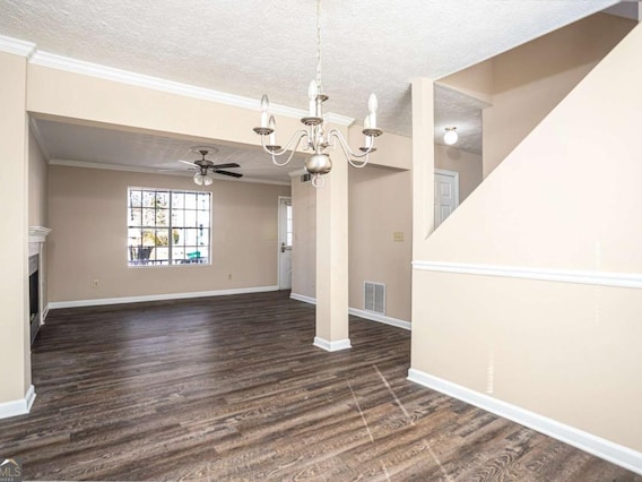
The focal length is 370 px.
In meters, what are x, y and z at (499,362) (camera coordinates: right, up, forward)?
(1.26, -0.86, 2.67)

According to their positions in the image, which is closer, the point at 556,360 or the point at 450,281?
the point at 556,360

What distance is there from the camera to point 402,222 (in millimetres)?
5179

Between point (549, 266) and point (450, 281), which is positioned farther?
point (450, 281)

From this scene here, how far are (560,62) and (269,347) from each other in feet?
12.9

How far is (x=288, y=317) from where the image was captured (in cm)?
576

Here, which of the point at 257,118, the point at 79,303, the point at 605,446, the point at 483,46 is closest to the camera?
the point at 605,446

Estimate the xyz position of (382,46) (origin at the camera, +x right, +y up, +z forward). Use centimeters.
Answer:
(43, 136, 261)

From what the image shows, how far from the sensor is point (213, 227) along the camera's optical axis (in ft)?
25.4

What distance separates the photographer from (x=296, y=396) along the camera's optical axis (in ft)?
9.56

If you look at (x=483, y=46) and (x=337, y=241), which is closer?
(x=483, y=46)

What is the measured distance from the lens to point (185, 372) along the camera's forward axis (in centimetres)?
338

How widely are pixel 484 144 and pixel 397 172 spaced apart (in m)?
1.48

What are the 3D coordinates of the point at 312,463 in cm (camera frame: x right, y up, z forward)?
(-5, -122, 204)

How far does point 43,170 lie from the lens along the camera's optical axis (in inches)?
217

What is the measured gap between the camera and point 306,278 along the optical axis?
23.5 feet

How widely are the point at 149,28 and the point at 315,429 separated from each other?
2.78 metres

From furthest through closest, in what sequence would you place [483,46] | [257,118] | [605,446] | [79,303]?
[79,303], [257,118], [483,46], [605,446]

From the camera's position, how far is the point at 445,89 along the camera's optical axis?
3.47 metres

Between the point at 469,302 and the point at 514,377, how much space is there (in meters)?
0.58

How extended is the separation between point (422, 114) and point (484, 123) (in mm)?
1090

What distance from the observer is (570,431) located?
2.29 metres

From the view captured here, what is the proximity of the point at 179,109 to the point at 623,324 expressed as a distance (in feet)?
11.5
